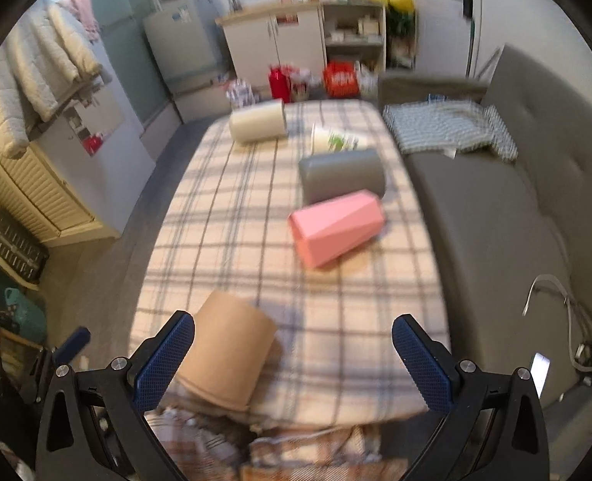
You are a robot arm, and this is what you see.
**How far into the scene is the checked cloth near (449, 129), counting from the camera?
A. 645 millimetres B. 392 millimetres**
A. 645 millimetres

**Please tell me the depth of the cream cup near (258, 121) as seen from the camera.
A. 257 millimetres B. 173 millimetres C. 117 millimetres D. 380 millimetres**
D. 380 millimetres

**Measure the brown paper cup near (227, 356) to the checked cloth near (449, 129), straight line.
A. 1974 millimetres B. 906 millimetres**
B. 906 millimetres

**How much distance separates the camera from the grey cup near (343, 175)?
A. 893 millimetres B. 487 millimetres C. 266 millimetres D. 1637 millimetres**
C. 266 millimetres

**Tell which is farther away: the pink faceted cup near (337, 227) or the surface at (101, 248).
A. the pink faceted cup near (337, 227) B. the surface at (101, 248)**
B. the surface at (101, 248)

**Estimate the true distance between the cream cup near (258, 121) and the pink faceted cup near (337, 227).
A. 490 millimetres B. 1619 millimetres C. 269 millimetres D. 890 millimetres**
C. 269 millimetres

**What's the z-distance of the surface at (229, 166) from the camera?
A. 595 millimetres B. 396 millimetres**
B. 396 millimetres

**Which lies at a shorter distance from the camera: the brown paper cup near (227, 356) or the printed white cup near (333, 139)?
A. the printed white cup B. the brown paper cup**
B. the brown paper cup

